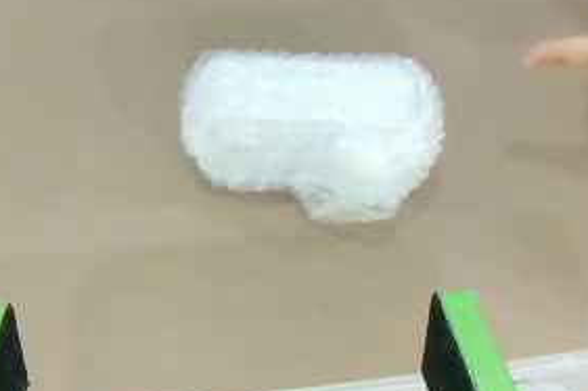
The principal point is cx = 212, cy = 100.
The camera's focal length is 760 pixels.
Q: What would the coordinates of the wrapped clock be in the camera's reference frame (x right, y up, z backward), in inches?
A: (2.2, -0.7, -17.2)
